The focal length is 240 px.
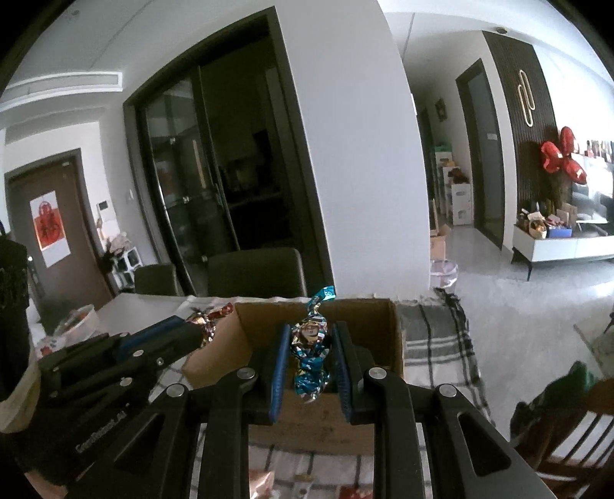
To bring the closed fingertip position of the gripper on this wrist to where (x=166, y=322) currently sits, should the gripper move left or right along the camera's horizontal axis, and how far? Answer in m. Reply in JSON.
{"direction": "left", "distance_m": 0.104}

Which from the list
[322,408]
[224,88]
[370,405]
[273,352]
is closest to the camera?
[370,405]

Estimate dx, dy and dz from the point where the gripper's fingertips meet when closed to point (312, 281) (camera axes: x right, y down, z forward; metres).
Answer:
(0.010, 0.080, 1.492)

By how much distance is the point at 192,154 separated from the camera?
1446mm

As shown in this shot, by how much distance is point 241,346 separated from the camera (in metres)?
0.342

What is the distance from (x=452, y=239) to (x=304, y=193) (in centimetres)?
205.7

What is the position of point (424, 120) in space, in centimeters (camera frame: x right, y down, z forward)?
(201.9, -254.7, 328.7)

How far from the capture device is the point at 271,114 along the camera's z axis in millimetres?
1290

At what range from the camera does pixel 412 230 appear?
3.962ft

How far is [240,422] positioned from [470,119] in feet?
11.534

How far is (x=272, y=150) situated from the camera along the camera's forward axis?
139.2 cm

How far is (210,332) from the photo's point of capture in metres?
0.146

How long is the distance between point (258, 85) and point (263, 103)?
5.64 inches

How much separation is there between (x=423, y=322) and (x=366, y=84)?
1.152 metres

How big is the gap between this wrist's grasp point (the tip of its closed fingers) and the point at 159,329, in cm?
10.5

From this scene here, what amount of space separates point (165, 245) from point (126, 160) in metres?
0.886

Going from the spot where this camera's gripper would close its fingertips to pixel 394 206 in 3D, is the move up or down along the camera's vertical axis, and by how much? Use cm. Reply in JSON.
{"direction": "up", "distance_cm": 34.3}

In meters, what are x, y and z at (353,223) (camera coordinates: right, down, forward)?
(0.232, -0.225, 1.275)

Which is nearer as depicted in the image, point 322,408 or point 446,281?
point 322,408

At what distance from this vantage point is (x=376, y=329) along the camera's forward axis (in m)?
0.296

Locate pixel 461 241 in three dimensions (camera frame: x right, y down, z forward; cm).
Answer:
(178.4, -27.1, 238.5)

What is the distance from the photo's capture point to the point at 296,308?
315 mm

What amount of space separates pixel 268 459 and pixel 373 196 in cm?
119.8

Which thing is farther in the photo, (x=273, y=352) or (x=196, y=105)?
(x=196, y=105)

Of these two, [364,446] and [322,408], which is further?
[364,446]

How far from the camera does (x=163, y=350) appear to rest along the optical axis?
4.24 inches

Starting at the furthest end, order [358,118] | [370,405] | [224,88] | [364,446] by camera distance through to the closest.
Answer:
[224,88] > [358,118] > [364,446] > [370,405]
